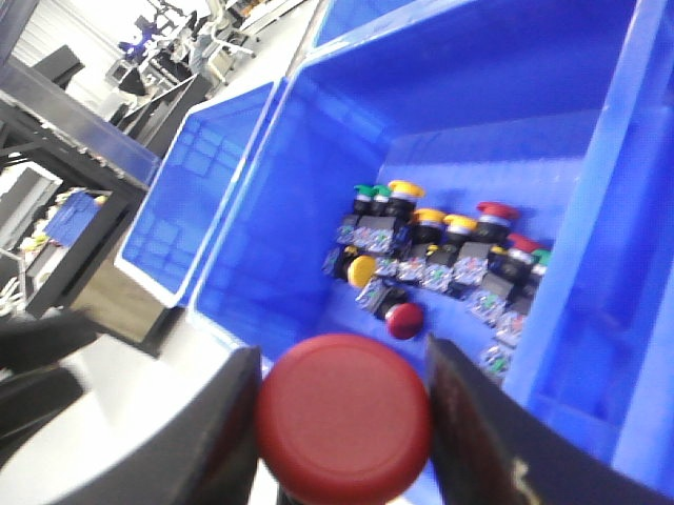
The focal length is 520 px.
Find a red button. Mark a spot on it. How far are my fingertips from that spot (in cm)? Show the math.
Where the fingertips would meet: pixel (347, 382), depth ≈ 11.7 cm
Red button: pixel (347, 416), depth ≈ 9.5 cm
Ahead = object depth - fingertip depth = 9.5 - 11.7 = -2.2 cm
Right of the fingertips ≈ -0.1 cm
Down from the fingertips ≈ 0.0 cm
Total distance = √(ahead² + right² + down²) = √((-2.2)² + (-0.1)² + 0.0²) = 2.2 cm
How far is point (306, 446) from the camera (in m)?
0.091
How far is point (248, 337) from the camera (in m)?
0.568
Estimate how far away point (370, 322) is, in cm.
56.8
